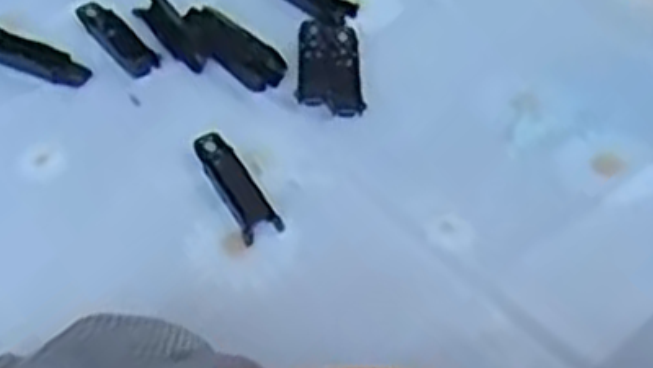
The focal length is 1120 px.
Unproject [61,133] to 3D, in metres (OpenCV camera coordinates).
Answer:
(-0.127, -0.024, 0.534)

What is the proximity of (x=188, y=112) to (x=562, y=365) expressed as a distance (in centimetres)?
21.4

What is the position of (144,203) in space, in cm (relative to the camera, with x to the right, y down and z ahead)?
(-8.2, 0.9, 50.6)

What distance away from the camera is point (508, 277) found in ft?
1.543

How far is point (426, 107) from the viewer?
54.6 cm

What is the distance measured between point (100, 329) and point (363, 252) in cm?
13.4

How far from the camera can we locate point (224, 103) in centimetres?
54.1

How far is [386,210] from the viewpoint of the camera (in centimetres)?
49.9

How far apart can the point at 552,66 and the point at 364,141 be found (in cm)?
11.1

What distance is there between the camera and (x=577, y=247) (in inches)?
18.89

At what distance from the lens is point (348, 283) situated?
47.5 centimetres

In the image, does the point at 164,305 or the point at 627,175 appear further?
the point at 627,175

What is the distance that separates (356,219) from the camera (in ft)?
1.620

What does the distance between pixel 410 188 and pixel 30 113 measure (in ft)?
0.619

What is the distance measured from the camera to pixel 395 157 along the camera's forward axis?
522 mm

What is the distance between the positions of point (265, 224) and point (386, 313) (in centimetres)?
6.7

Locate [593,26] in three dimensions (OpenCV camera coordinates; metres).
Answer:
(0.142, -0.083, 0.590)

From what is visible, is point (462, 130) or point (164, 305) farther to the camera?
point (462, 130)

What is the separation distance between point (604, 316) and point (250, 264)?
0.487 ft

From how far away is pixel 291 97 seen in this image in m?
0.541

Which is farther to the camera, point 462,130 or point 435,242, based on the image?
point 462,130
